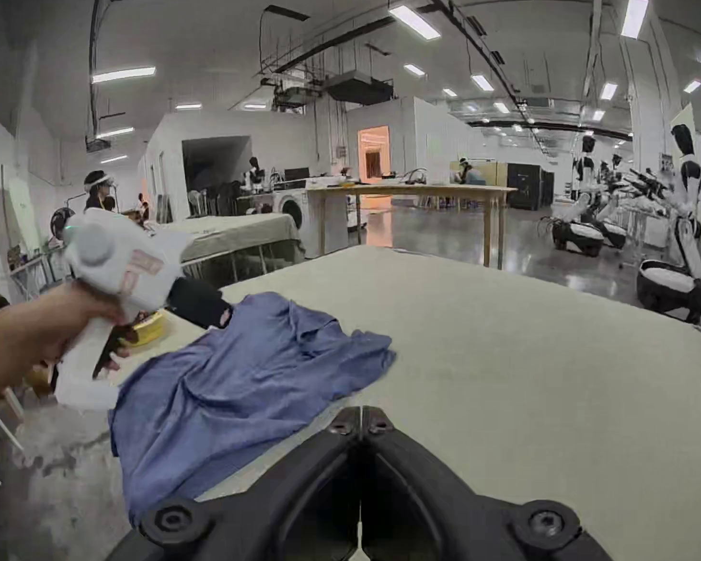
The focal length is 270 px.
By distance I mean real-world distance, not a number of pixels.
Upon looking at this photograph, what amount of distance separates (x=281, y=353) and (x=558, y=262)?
10.232 feet

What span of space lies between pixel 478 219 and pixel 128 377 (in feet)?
19.392

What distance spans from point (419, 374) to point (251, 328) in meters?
0.400

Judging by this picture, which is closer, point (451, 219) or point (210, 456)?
point (210, 456)

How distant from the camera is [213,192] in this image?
610.8 cm

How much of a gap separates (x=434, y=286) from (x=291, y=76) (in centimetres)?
676.8

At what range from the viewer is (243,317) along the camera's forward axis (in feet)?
2.200

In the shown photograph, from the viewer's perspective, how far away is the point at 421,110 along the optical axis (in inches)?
243.01

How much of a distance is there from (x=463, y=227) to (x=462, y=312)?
4313mm

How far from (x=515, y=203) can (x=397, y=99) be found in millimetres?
4427

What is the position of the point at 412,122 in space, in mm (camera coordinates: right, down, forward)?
(1540, -4081, 6136)

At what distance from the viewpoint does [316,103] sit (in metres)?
6.934

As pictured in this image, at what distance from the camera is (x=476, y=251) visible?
9.901ft

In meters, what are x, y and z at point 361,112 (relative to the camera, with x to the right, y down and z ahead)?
(0.263, -4.959, 7.058)

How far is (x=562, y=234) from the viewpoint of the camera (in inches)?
105.12

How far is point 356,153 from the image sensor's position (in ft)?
25.001

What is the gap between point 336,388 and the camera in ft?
1.336

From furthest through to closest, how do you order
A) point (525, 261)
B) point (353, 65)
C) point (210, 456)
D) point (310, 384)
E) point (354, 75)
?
point (353, 65)
point (354, 75)
point (525, 261)
point (310, 384)
point (210, 456)

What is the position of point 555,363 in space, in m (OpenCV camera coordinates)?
(0.394, 0.156, 0.408)

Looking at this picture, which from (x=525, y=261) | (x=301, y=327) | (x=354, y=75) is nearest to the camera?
(x=301, y=327)

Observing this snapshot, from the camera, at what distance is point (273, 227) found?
193.5 cm

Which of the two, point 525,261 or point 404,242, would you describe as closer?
point 525,261

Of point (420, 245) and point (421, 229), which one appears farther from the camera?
point (421, 229)
